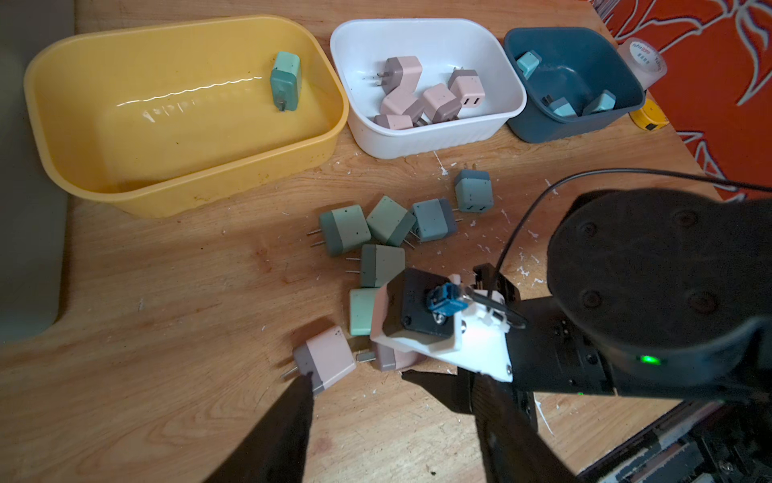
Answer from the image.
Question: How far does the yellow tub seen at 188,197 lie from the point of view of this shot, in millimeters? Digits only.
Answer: 245

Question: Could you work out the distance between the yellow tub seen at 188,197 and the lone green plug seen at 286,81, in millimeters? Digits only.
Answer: 156

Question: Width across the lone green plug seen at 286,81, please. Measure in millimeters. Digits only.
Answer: 33

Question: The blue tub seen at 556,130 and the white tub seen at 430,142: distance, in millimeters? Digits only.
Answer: 190

